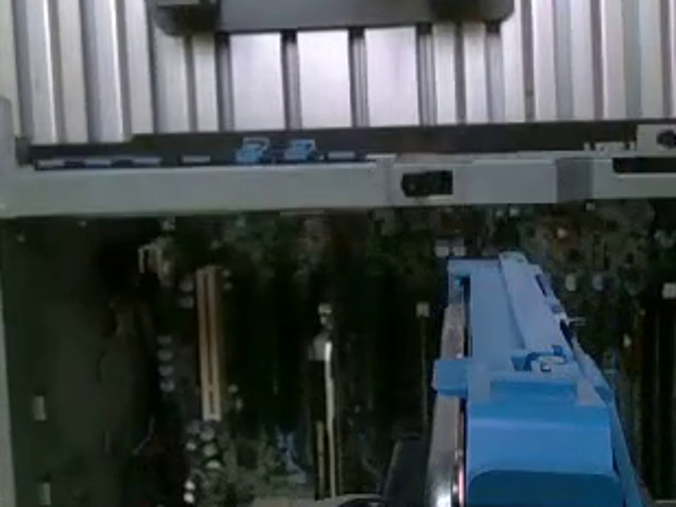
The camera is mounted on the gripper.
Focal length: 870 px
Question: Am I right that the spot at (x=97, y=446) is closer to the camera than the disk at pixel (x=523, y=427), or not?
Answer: No

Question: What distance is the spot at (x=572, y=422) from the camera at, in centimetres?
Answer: 11.4 cm

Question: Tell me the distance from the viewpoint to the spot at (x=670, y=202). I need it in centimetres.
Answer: 47.1 cm

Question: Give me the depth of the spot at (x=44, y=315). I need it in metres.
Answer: 0.405 m

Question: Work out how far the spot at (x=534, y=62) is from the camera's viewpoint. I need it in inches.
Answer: 19.4 in

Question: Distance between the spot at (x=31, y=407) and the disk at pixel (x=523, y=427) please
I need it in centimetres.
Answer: 32.4 cm

